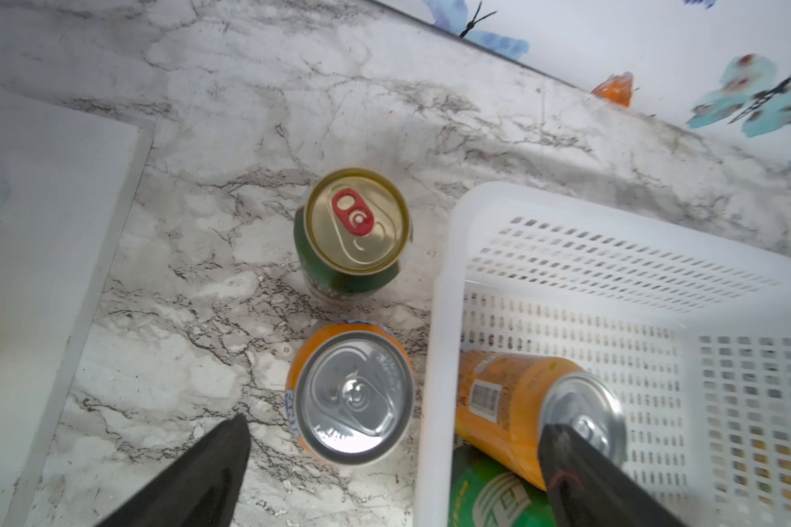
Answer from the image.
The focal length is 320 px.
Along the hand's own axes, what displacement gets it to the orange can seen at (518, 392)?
Go 7 cm to the right, 5 cm down and 6 cm forward.
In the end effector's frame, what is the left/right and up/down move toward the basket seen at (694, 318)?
In the gripper frame, pointing the fingers straight at the basket seen at (694, 318) calls for a shift of 30 cm to the right and 11 cm down.
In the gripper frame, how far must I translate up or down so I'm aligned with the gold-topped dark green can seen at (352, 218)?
Go 3 cm up.
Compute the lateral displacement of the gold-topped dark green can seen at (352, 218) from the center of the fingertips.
Estimate: 2 cm to the left.
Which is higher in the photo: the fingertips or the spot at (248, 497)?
The fingertips are higher in the photo.
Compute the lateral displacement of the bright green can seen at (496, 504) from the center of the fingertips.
Estimate: 6 cm to the right.
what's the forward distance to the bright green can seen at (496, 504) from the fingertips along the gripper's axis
4 cm in the pointing direction.
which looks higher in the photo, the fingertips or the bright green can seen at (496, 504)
The fingertips are higher in the photo.
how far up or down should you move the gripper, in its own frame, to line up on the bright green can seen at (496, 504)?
Move 10 cm down.
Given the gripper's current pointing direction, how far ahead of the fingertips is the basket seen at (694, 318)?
20 cm.
